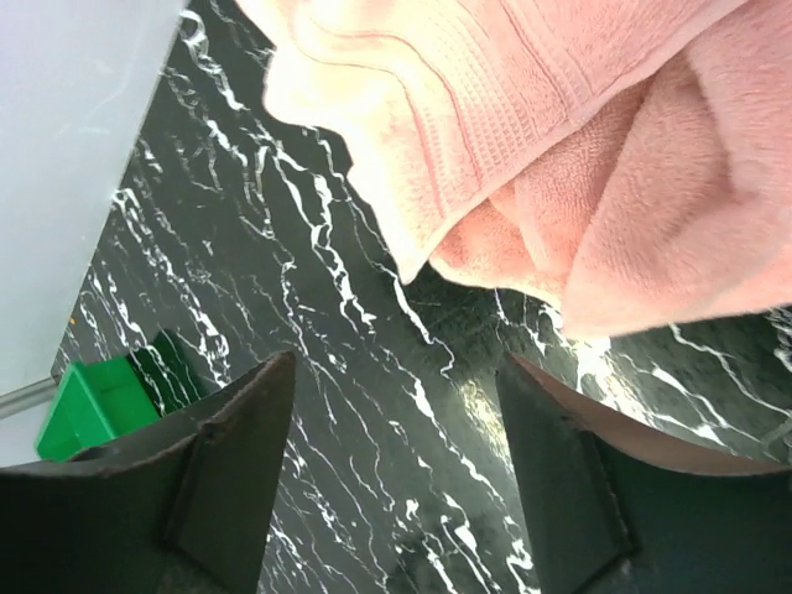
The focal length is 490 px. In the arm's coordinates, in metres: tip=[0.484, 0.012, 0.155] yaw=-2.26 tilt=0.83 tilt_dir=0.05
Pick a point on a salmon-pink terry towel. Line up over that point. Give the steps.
Salmon-pink terry towel: pixel (584, 155)
Where the gripper would land: (527, 291)
Gap right in the image: about 0.031 m
Gap up in the image: about 0.061 m
Image right, in the arm's axes = (cos(yaw), sin(yaw)) = (cos(-2.26), sin(-2.26)) = (-0.636, -0.772)
Image up, in the arm's axes = (-sin(yaw), cos(yaw)) = (0.772, -0.636)
Move = gap right * image right + gap up * image up = 0.031 * (-0.636, -0.772) + 0.061 * (0.772, -0.636) = (0.027, -0.063) m
Target = tip + move = (0.484, 0.012) + (0.027, -0.063) = (0.511, -0.051) m
Distance to move = sqrt(0.027^2 + (-0.063)^2) = 0.069 m
Already lined up (within 0.02 m)? 0.069 >= 0.02, so no
